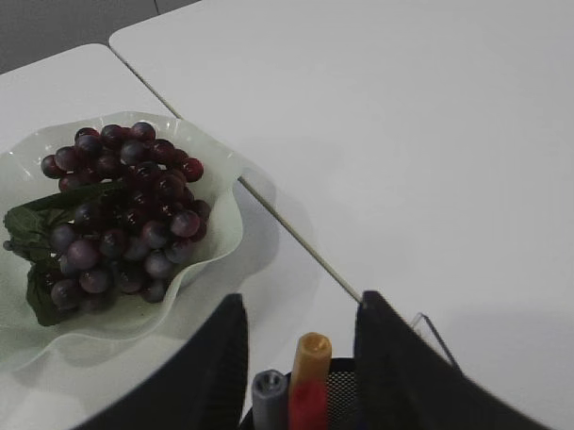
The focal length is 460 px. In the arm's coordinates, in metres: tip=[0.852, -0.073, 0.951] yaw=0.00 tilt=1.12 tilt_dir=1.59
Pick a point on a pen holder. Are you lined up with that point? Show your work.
Pen holder: at (342, 401)
Spot straight below the gripper: (301, 379)
Offset right in the picture ≈ 0.016 m
Offset up in the picture ≈ 0.002 m
Picture right, in the arm's axes = (cos(yaw), sin(yaw)) = (cos(0.00), sin(0.00)) = (1.000, 0.000)
Picture up, in the arm's axes = (-sin(yaw), cos(yaw)) = (0.000, 1.000)
Move = offset right * picture right + offset up * picture up = 0.016 * (1.000, 0.000) + 0.002 * (0.000, 1.000) = (0.016, 0.002) m
Target = tip + move = (0.852, -0.073) + (0.016, 0.002) = (0.868, -0.071) m
Length of the move = sqrt(0.016^2 + 0.002^2) = 0.016 m
Lined up (within 0.02 m)? 0.016 < 0.02, so yes
